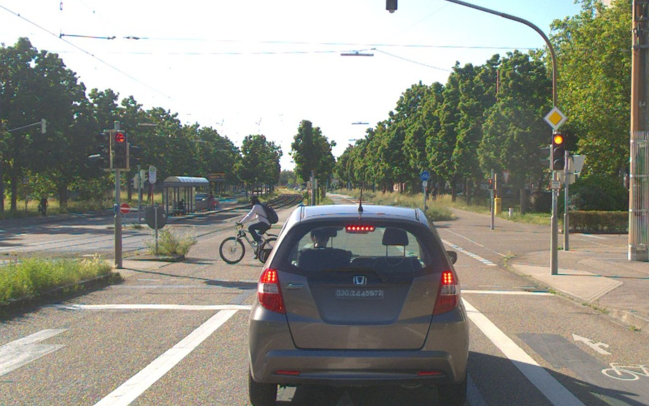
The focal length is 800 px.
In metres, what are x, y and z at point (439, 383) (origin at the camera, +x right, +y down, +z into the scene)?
(0.82, 1.23, 5.73)

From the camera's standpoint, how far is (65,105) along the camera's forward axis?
223ft

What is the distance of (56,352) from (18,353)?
39cm

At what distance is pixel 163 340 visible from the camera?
923 cm

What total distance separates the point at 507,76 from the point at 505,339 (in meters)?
46.6

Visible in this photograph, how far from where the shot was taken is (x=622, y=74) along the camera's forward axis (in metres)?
60.4

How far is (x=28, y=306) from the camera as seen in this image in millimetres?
12020

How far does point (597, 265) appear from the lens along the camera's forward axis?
20389mm

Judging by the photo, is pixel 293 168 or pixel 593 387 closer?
pixel 593 387

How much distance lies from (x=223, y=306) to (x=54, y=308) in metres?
2.46

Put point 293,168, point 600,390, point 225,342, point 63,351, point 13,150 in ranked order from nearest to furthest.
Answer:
point 600,390
point 63,351
point 225,342
point 293,168
point 13,150

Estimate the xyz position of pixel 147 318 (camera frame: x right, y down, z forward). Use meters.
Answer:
(-2.38, 1.49, 11.07)

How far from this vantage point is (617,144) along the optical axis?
59.9 m

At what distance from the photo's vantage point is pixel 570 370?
25.0ft

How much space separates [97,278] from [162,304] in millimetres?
3339

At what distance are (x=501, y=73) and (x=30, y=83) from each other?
37923 mm

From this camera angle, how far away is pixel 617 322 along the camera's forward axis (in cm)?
1104

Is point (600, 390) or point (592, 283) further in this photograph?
point (592, 283)

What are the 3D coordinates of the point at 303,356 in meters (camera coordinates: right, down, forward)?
(-0.15, 1.02, 5.63)

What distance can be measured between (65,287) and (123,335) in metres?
4.29

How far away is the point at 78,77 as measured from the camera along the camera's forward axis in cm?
8166

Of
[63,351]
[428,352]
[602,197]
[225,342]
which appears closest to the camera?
[428,352]

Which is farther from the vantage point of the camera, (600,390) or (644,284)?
(644,284)
